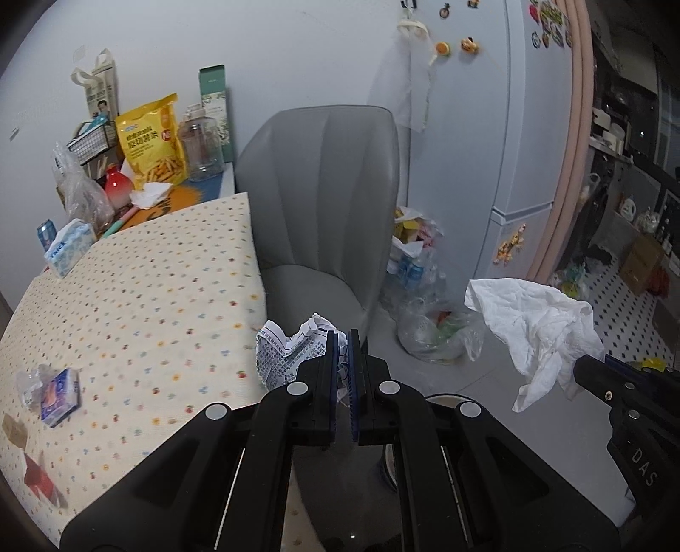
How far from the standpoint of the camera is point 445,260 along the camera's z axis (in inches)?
42.44

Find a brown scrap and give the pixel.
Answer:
[13, 429]

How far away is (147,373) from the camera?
0.188 meters

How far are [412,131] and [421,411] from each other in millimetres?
1145

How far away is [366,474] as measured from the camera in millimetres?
663

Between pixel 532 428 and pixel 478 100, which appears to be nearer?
pixel 478 100

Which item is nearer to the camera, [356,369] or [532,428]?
[356,369]

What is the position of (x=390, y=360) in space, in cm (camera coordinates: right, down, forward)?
(20.6, 36.1, 101.1)

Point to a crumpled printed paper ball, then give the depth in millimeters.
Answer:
[289, 357], 132 millimeters

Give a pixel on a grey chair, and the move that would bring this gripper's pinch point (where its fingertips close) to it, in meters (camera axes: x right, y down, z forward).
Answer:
(327, 212), offset (-0.031, -0.192, 0.554)

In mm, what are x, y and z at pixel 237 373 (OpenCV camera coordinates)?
(-86, 86, 197)

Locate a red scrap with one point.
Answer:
(38, 480)

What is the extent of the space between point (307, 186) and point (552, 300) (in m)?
0.656

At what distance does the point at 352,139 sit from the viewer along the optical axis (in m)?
0.570

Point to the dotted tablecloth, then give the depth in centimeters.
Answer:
(140, 297), 27.2 centimeters

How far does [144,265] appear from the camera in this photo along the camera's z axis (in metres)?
0.330

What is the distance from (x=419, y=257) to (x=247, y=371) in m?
0.871

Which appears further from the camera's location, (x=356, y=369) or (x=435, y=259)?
(x=435, y=259)

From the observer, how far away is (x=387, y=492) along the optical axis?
60.5 centimetres

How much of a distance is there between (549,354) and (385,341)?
1015 mm

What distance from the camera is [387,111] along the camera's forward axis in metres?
0.527

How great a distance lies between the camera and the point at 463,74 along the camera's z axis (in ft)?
1.996

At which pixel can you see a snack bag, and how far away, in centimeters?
[153,140], 53.8 centimeters
